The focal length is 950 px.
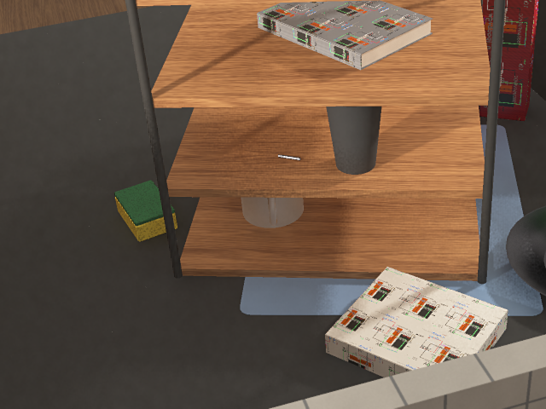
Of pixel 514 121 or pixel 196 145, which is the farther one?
pixel 514 121

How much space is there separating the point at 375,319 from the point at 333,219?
23.8cm

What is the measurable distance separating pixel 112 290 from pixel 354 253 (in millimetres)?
330

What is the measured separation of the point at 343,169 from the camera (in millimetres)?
1201

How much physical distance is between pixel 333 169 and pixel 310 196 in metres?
0.052

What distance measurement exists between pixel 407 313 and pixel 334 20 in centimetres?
38.5

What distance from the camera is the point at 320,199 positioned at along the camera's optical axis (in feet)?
4.547

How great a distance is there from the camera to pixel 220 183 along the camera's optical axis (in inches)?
47.43

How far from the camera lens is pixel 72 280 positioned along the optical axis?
1296 mm

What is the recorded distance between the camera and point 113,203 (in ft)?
4.735

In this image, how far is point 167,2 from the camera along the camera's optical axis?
3.459 ft

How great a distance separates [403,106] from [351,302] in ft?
0.974

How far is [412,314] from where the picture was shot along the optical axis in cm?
114.1

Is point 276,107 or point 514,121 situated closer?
point 276,107

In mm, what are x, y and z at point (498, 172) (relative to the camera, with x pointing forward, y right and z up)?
(1429, 340, 48)

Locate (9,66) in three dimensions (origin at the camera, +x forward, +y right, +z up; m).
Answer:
(1.863, -0.518, 0.271)

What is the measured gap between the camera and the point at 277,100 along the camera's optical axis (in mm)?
1110

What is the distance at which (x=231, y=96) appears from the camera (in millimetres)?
1118

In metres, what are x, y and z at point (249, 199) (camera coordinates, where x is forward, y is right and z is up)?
(1.325, -0.033, 0.007)

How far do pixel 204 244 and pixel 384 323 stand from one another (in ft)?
1.011
